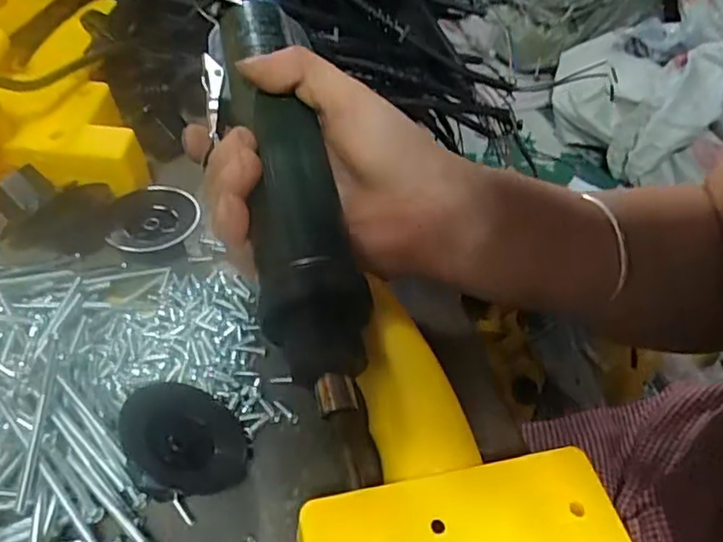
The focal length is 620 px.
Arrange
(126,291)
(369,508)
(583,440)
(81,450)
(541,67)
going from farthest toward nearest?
1. (541,67)
2. (583,440)
3. (126,291)
4. (81,450)
5. (369,508)

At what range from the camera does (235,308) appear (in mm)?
301

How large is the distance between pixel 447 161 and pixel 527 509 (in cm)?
14.6

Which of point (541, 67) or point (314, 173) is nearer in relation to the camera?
point (314, 173)

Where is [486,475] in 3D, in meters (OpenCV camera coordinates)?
(0.041, 0.067, 0.204)

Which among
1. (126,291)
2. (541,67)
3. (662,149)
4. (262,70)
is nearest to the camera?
(262,70)

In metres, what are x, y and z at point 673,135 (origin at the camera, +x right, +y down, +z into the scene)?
(0.791, -0.343, 1.555)

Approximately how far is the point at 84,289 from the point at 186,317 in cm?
5.2

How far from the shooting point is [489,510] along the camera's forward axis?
0.196 m

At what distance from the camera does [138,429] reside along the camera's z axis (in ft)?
0.738

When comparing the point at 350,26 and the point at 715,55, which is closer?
the point at 350,26

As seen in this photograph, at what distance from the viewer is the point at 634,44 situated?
5.961 ft

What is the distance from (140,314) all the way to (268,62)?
0.426ft

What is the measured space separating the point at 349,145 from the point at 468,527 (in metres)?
0.161

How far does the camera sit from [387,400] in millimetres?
234

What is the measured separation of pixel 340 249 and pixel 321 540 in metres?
0.100

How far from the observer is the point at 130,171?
332 millimetres

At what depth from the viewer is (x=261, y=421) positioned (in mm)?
260

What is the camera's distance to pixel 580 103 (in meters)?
1.773

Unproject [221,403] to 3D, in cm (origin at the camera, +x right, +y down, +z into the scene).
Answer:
(-5.8, 5.5, 25.7)

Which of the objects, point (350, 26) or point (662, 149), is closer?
point (350, 26)

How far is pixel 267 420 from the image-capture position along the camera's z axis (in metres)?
0.261

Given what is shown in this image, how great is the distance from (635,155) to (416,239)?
5.131 ft
